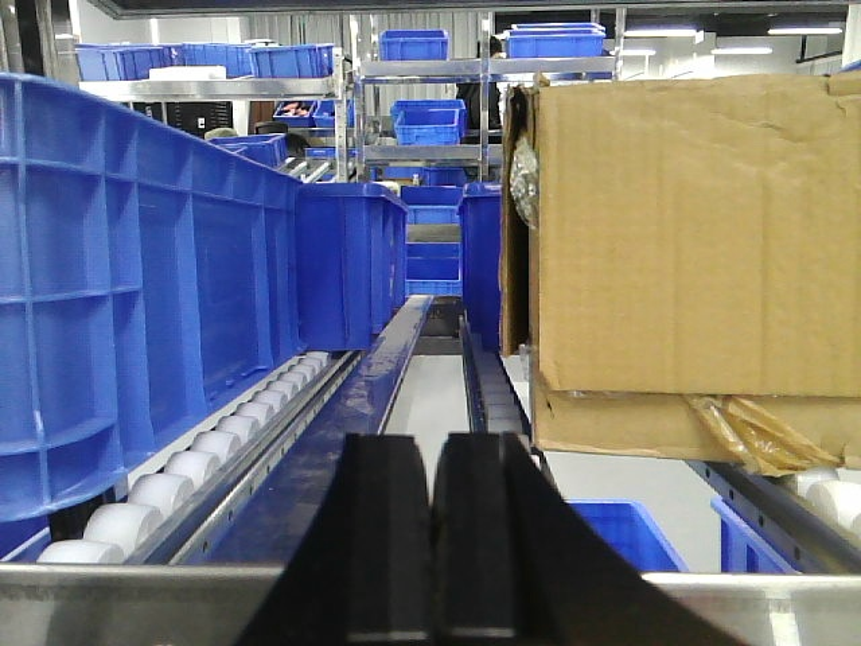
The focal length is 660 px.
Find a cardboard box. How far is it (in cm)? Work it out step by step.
Position in the image: (689, 256)
Edges: (681, 81), (681, 456)
Span in the image = 456 - 81 = 375 px
True span ≈ 18.7 cm
Distance from the camera = focal length × true span / span in the image = 660 × 18.7 / 375 = 32.9 cm
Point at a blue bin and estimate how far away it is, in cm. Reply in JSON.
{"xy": [482, 198], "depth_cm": 65.5}
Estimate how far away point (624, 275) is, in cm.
32.9
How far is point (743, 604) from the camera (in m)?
0.232
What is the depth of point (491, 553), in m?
0.079
